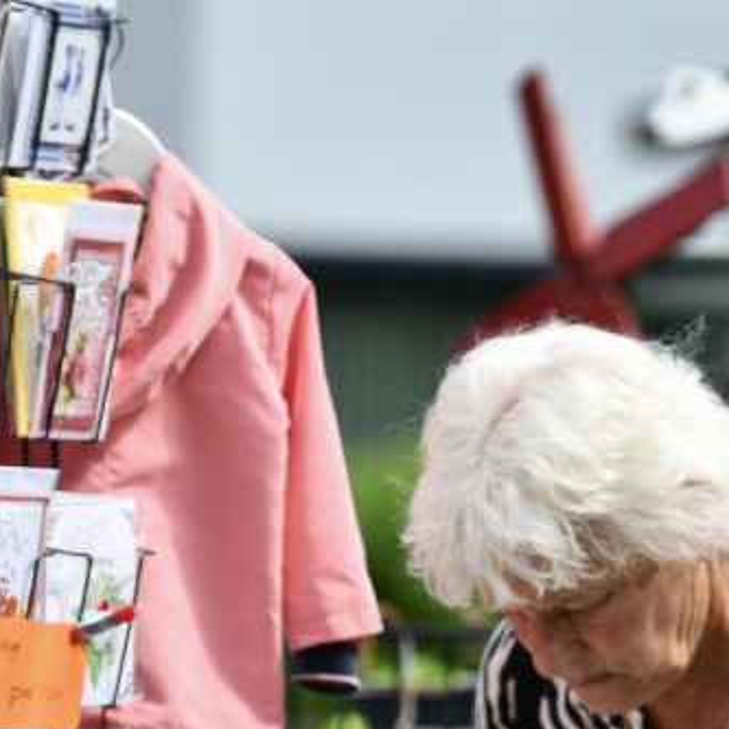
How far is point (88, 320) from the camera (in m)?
5.223
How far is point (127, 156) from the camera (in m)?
5.609
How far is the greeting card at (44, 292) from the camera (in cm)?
511.7
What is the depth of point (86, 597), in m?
5.289
